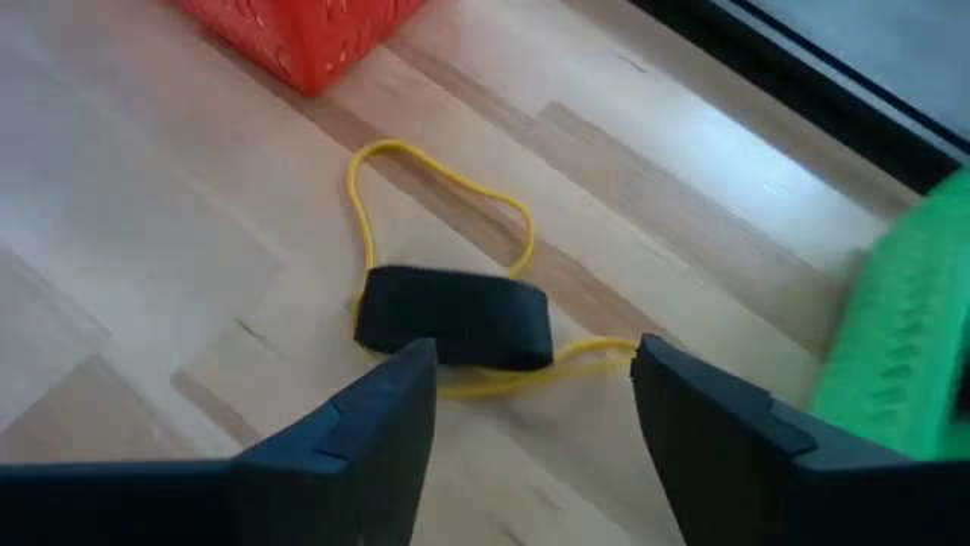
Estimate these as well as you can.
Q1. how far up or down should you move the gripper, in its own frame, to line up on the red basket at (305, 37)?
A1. 7.0 cm up

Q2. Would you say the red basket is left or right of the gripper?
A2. Left

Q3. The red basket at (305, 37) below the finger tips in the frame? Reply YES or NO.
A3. NO

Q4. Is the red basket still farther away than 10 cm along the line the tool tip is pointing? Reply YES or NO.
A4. NO

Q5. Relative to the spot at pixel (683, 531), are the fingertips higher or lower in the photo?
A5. Higher

